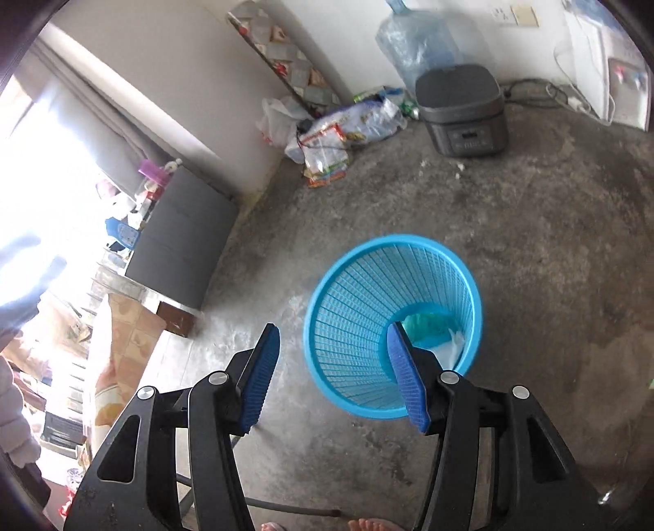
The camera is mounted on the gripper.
sensor-to-spot at column 545, row 326 distance: 34.9 cm.
sensor-to-spot at column 227, row 147 distance: 98.5 cm.
sensor-to-spot at column 173, row 247 distance: 91.8 cm.
sensor-to-spot at column 205, row 121 distance: 86.8 cm.
sensor-to-spot at column 302, row 429 distance: 53.8 cm.
sensor-to-spot at column 425, row 113 distance: 52.2 cm.
d(the spot at column 302, row 429, the spot at column 173, row 247): 88.2 cm.
